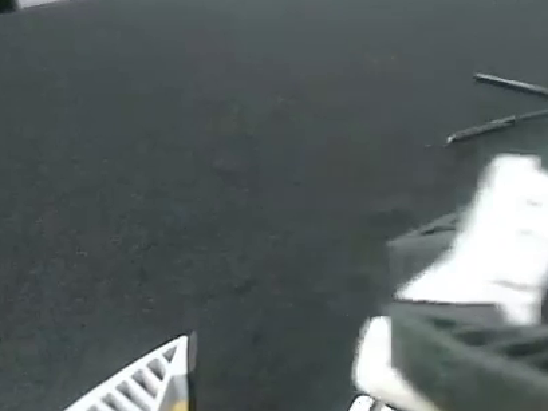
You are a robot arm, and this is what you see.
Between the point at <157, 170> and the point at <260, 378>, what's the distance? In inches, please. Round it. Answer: The distance is about 6 in.
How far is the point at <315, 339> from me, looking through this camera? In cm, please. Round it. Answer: 28 cm, roughly.
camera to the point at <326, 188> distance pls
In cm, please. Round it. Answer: Close to 36 cm.
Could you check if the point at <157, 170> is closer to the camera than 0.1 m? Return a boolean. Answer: False
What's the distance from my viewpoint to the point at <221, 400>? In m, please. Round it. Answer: Close to 0.25 m.
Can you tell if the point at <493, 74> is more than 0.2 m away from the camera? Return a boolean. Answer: True
